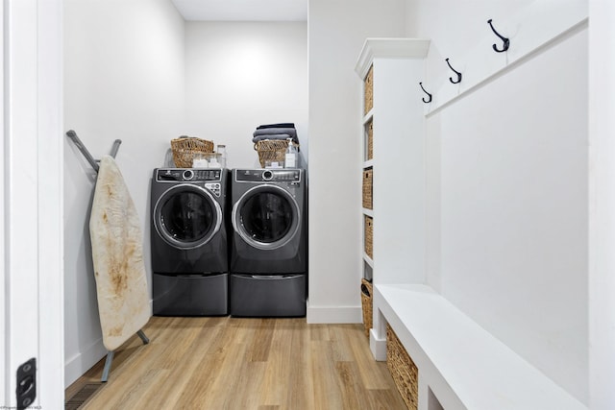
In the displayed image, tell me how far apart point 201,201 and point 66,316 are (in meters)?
1.20

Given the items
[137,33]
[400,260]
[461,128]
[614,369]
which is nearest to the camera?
[614,369]

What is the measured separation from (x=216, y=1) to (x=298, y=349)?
282cm

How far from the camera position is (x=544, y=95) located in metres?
1.04

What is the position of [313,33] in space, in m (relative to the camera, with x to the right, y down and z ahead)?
(0.04, -1.21, 2.51)

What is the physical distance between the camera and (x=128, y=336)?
193 centimetres

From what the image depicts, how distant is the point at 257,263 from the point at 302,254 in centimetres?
34

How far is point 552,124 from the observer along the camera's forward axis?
3.34ft

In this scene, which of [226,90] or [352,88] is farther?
[226,90]

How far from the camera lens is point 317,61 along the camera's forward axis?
99.2 inches

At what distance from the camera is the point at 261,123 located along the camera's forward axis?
3414 mm

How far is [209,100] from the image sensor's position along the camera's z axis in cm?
339

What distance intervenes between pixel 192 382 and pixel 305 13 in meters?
3.04

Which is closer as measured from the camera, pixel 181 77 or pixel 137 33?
pixel 137 33

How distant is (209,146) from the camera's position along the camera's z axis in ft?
9.97

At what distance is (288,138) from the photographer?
294 centimetres

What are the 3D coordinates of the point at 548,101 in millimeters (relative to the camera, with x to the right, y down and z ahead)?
(696, -300, 1030)

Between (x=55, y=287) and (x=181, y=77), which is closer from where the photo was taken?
(x=55, y=287)

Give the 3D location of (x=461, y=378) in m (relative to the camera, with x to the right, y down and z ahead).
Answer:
(0.44, 0.50, 1.02)

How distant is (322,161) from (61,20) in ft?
6.97

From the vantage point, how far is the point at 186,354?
2.04m

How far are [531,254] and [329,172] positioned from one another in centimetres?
159

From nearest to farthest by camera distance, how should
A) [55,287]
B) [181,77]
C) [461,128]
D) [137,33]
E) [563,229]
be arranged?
[55,287] < [563,229] < [461,128] < [137,33] < [181,77]
